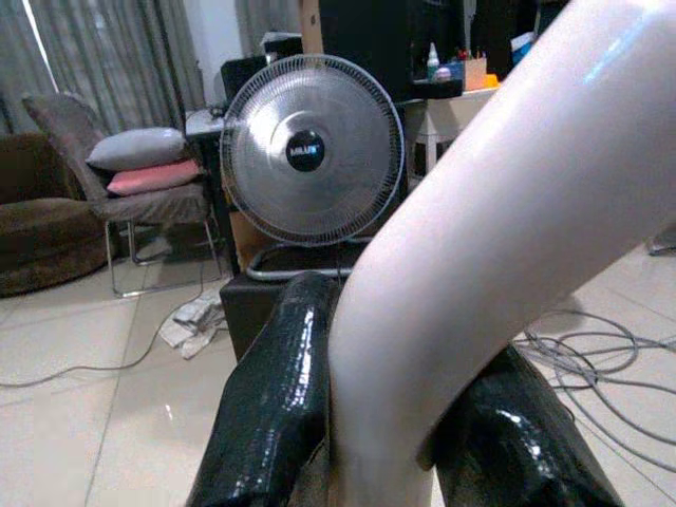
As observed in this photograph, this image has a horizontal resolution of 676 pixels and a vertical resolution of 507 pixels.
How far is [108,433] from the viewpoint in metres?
1.01

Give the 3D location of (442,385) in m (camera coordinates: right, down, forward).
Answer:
(0.015, 0.020, 0.061)

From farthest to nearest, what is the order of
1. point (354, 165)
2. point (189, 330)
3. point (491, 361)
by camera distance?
point (189, 330) → point (354, 165) → point (491, 361)

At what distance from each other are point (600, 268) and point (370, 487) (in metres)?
0.05

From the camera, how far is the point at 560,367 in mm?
1035

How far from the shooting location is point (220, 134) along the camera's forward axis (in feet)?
3.50

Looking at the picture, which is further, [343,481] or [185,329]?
[185,329]

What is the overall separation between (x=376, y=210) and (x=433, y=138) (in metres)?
0.37

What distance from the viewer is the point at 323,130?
3.155 ft

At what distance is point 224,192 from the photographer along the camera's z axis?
1.14 metres

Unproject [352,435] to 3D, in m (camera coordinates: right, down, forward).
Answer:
(0.002, 0.029, 0.066)

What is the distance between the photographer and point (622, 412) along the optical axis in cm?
89.8

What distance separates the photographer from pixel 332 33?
104.4cm

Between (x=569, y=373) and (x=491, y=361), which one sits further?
(x=569, y=373)

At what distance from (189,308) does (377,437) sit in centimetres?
137.4

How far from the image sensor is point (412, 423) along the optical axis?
6.4 cm

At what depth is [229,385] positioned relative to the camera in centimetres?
6.3

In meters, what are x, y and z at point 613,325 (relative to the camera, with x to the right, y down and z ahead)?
(0.745, 0.210, 1.144)

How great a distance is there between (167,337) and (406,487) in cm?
139.6

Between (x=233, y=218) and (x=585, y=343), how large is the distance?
0.99 meters

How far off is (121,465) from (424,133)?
43.61 inches

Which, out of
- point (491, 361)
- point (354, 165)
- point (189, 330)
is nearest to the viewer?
point (491, 361)

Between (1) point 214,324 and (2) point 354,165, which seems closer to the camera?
(2) point 354,165
